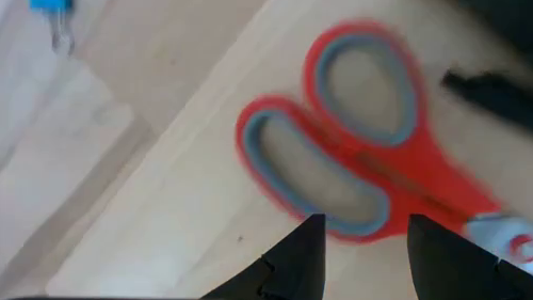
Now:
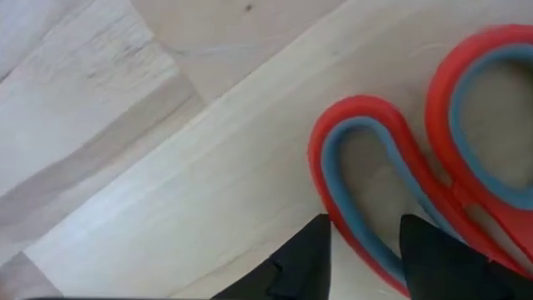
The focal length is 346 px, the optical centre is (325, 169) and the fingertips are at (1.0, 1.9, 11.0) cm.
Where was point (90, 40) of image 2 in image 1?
[70, 110]
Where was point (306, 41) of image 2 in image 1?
[218, 73]
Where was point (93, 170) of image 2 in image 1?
[87, 206]
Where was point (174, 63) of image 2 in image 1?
[131, 111]
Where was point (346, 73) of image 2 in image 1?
[250, 85]
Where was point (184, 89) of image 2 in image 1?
[141, 127]
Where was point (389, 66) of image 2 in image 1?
[277, 73]
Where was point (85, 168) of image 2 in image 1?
[81, 207]
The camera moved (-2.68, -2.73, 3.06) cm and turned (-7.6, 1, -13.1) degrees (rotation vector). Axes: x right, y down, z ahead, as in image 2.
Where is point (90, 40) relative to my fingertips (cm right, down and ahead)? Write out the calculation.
Same point in image 1: (70, 110)
Lens distortion: small
Corrected for the turn = (70, 110) rotated by (7.6, -1, 13.1) degrees = (76, -1)
Parallax in y = -1 - 40 = -41 px
Pixels from centre = -1 - 169 = -170 px
Depth = (focal length · move down - pixels from centre · move ahead) / parallax = (346 · (-2.73) - (-170) · 3.06) / (-41) = (-944.58 - (-520.2)) / (-41) = -424.38 / (-41) = 10.4 cm
Right of the camera = (x - centre x) · depth / focal length = (90 - 325) · 10.4 / 346 = -7.1 cm
Down from the camera = (y - centre y) · depth / focal length = (40 - 169) · 10.4 / 346 = -3.9 cm
From the fingertips = (right, down, depth) - fingertips = (-7.1, -3.9, 10.4) - (1.0, 1.9, 11.0) = (-8.1, -5.8, -0.6) cm
Would the fingertips close on that exact spot? no
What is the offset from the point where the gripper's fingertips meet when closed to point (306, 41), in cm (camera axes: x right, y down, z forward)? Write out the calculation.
Same point in image 1: (218, 73)
Lens distortion: small
Corrected for the turn = (218, 73) rotated by (7.6, -1, 13.1) degrees = (237, -3)
Parallax in x = 237 - 306 = -69 px
Pixels from centre = 237 - 325 = -88 px
Depth = (focal length · move right - pixels from centre · move ahead) / parallax = (346 · (-2.68) - (-88) · 3.06) / (-69) = (-927.28 - (-269.28)) / (-69) = -658 / (-69) = 9.5 cm
Right of the camera = (x - centre x) · depth / focal length = (306 - 325) · 9.5 / 346 = -0.5 cm
Down from the camera = (y - centre y) · depth / focal length = (41 - 169) · 9.5 / 346 = -3.5 cm
From the fingertips = (right, down, depth) - fingertips = (-0.5, -3.5, 9.5) - (1.0, 1.9, 11.0) = (-1.5, -5.4, -1.5) cm
Would the fingertips close on that exact spot? no
